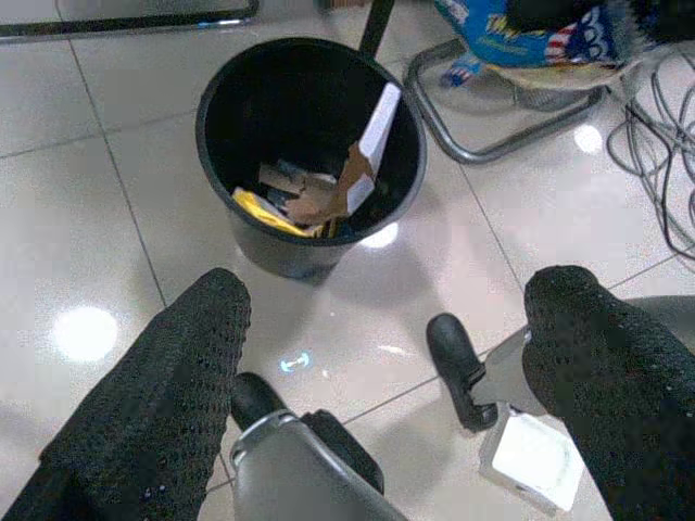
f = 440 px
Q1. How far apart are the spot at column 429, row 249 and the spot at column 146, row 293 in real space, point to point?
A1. 44.3 cm

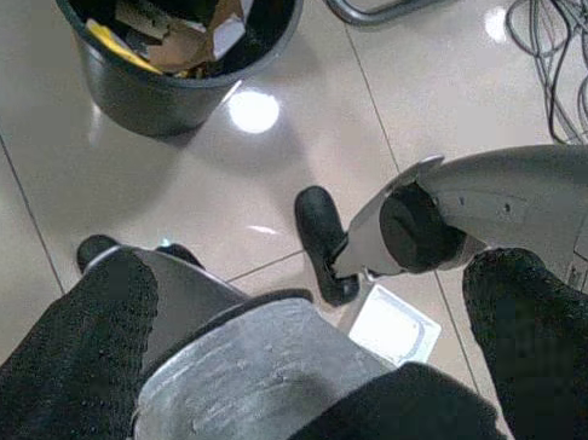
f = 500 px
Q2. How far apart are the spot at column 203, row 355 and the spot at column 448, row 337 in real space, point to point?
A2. 71.6 cm

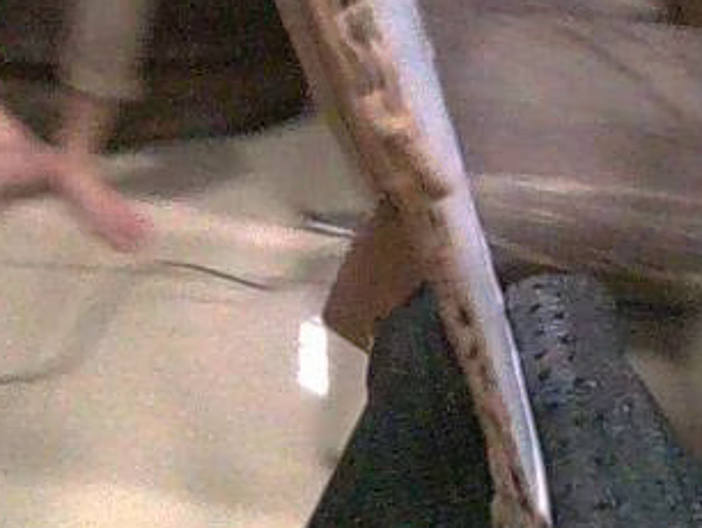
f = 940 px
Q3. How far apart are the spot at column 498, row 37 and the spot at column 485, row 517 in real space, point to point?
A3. 97.5 cm

